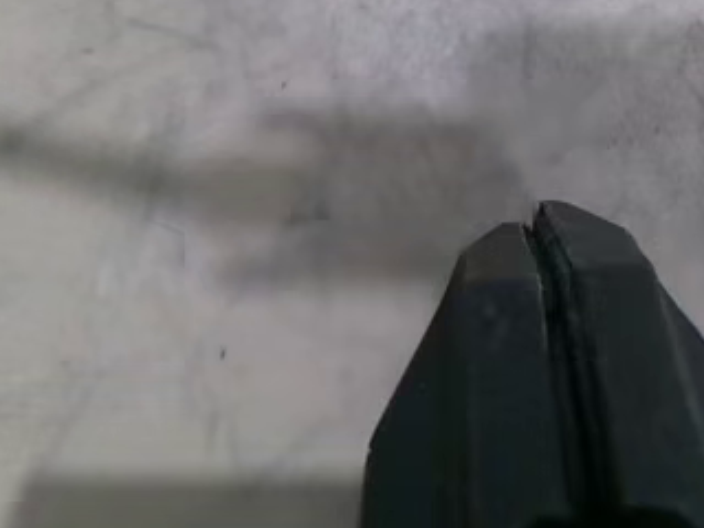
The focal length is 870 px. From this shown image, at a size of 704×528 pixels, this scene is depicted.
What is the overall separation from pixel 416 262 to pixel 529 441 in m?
0.047

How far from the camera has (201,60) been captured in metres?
0.123

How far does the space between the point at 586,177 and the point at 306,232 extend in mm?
37

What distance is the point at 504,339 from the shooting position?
7.1 centimetres

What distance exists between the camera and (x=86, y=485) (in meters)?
0.104

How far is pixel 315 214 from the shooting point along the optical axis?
4.43 inches

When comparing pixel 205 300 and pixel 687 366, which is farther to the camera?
pixel 205 300

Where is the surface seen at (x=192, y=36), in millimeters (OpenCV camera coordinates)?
(-23, -33, 124)

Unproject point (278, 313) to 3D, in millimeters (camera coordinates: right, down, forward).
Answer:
(-9, 6, 108)

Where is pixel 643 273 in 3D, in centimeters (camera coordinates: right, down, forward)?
(2.7, 0.1, 7.8)

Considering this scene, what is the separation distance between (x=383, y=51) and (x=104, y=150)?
0.040 m

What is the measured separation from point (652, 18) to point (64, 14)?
0.085 metres

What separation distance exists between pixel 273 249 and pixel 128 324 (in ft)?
0.064

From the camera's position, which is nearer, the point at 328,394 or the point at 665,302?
the point at 665,302

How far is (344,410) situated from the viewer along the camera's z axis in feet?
0.339

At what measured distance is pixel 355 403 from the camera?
0.103 meters

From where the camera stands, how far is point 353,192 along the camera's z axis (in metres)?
0.113

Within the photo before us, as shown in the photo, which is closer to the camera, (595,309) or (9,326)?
(595,309)

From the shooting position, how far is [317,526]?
99 mm

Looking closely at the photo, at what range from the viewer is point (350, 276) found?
109 millimetres
